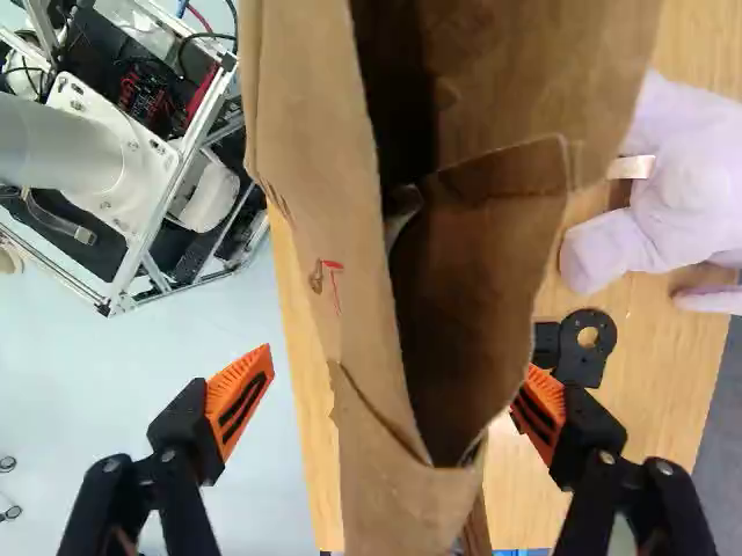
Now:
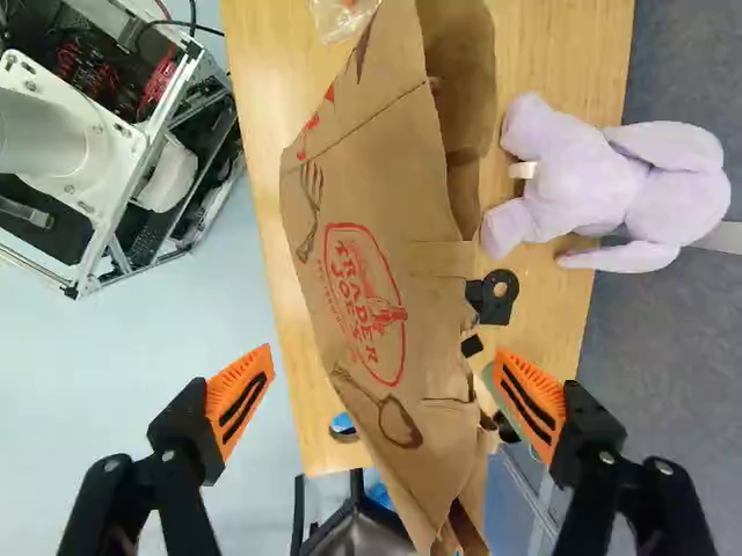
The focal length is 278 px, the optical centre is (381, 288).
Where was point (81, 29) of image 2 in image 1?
[144, 58]
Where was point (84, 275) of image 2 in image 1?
[116, 292]
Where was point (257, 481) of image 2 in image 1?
[285, 516]
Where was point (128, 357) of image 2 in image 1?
[174, 371]
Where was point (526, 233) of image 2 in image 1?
[635, 258]
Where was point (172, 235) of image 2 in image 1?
[217, 256]
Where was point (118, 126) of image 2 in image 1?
[154, 143]
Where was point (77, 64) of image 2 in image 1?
[136, 91]
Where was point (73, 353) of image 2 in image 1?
[128, 363]
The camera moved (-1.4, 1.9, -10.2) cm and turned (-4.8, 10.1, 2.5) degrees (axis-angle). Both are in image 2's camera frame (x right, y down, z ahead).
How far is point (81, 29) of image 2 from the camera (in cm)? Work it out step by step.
In image 1: (144, 58)
Lens distortion: too large to triangulate
Depth by eye ≈ 58.3 cm
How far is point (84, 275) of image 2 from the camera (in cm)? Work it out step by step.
In image 1: (116, 292)
Lens distortion: too large to triangulate
Depth by eye ≈ 53.7 cm
